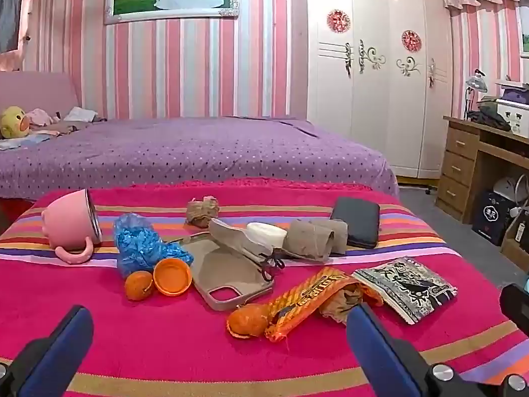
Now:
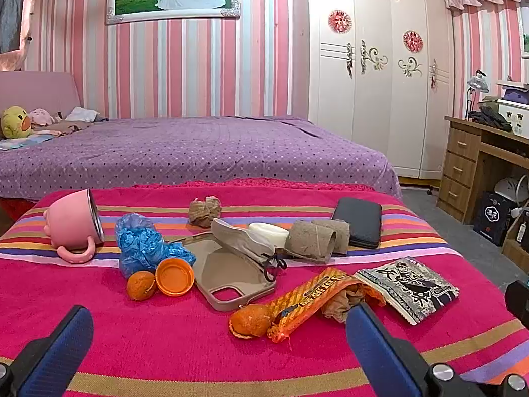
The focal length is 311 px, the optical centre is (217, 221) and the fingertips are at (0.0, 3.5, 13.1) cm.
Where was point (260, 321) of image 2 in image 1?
[258, 321]
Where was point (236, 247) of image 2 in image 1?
[234, 246]
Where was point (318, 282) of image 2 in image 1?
[316, 281]
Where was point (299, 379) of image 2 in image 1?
[296, 379]
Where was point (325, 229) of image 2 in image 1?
[323, 228]
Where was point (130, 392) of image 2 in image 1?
[128, 392]
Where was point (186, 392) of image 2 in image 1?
[184, 392]
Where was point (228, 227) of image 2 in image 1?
[226, 226]
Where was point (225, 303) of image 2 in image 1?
[223, 303]
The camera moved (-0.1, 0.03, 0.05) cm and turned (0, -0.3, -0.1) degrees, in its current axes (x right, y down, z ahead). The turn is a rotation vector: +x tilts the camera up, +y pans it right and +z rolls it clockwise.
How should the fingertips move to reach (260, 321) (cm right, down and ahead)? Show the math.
In image 1: (258, 321)
Lens distortion: small
Corrected for the turn = (258, 321) rotated by (0, 0.3, 0.1) degrees = (259, 321)
Shift in x = 259 - 260 = -1 px, too small to triangulate
Depth by eye ~ 24.4 cm
Right of the camera ~ 3.5 cm
Down from the camera ~ 8.2 cm
Offset = (right, down, depth) - fingertips = (3.5, 8.2, 24.4) - (0.0, 3.5, 13.1) = (3.5, 4.7, 11.3) cm
If I closed now, would that point be between the fingertips? no
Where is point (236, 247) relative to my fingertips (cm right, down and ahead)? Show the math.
In image 1: (234, 246)
Lens distortion: small
Corrected for the turn = (234, 246) rotated by (0, 0.3, 0.1) degrees = (236, 246)
Shift in y = 246 - 247 = -1 px, too small to triangulate
Depth by eye ~ 36.9 cm
Right of the camera = (x - centre x) * depth / focal length = (236 - 217) * 36.9 / 311 = 2.3 cm
Down from the camera = (y - centre y) * depth / focal length = (247 - 221) * 36.9 / 311 = 3.1 cm
Offset = (right, down, depth) - fingertips = (2.3, 3.1, 36.9) - (0.0, 3.5, 13.1) = (2.3, -0.4, 23.8) cm
If I closed now, would that point be between the fingertips? no
